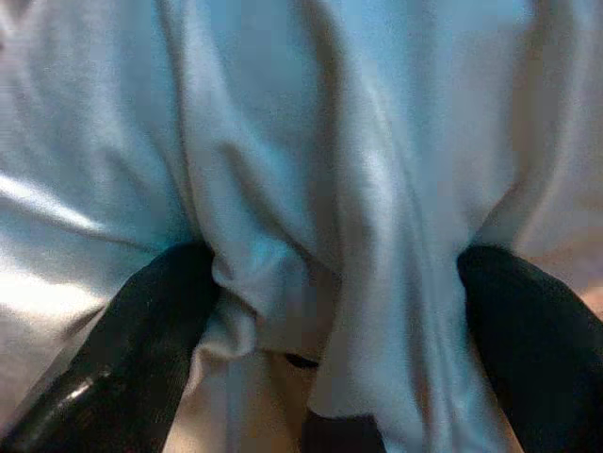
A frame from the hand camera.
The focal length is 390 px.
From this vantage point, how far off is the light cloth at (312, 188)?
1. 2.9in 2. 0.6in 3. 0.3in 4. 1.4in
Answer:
1
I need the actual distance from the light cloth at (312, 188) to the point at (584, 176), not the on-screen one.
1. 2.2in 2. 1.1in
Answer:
1
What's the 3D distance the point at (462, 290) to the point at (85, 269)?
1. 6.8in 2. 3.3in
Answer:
2
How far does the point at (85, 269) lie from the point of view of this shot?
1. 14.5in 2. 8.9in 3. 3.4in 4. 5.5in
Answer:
3
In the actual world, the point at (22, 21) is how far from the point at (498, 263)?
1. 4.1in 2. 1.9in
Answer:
1
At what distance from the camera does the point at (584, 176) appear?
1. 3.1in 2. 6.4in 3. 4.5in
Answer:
1
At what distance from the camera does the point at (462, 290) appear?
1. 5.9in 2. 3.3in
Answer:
2
